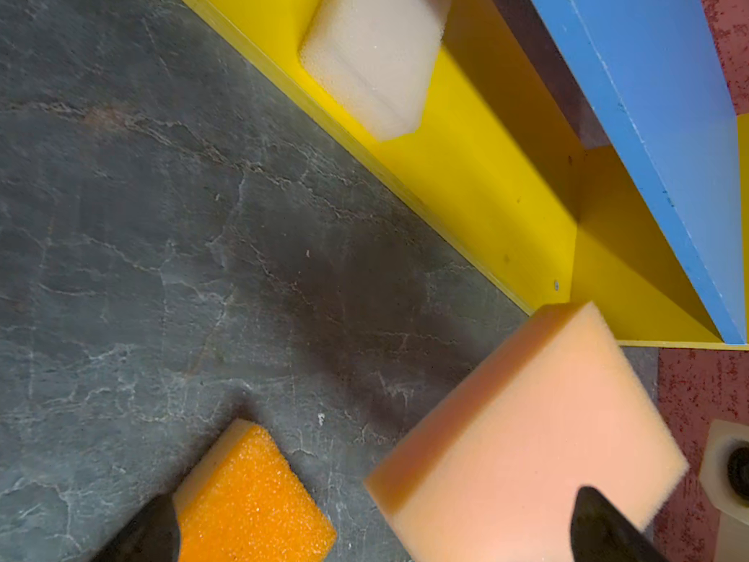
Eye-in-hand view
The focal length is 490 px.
**Question:** how far forward along the approach axis is the cream foam block sponge at (373, 39) relative to the finger tips
(A) 21cm (B) 37cm (C) 68cm (D) 122cm
**Answer:** A

**Question:** In gripper terms, how much left/right and up/down until the tool tip points at the cream foam block sponge at (373, 39)?
(A) right: 0cm, down: 6cm (B) right: 0cm, up: 6cm
**Answer:** B

**Question:** Is the peach foam block sponge at (550, 421) positioned less than 6cm from the arm's fingertips?
(A) Yes (B) No
**Answer:** B

